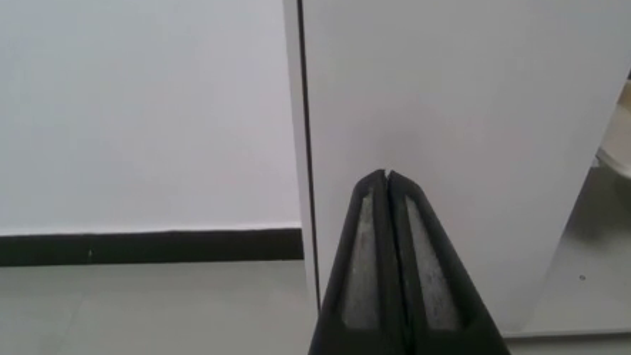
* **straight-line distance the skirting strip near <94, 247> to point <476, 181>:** 61.0 centimeters
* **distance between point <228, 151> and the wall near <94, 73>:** 18.0 centimeters
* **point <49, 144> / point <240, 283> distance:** 31.9 centimeters
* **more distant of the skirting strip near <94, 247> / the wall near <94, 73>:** the skirting strip
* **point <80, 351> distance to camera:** 64.7 centimeters
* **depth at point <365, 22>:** 27.2 centimeters
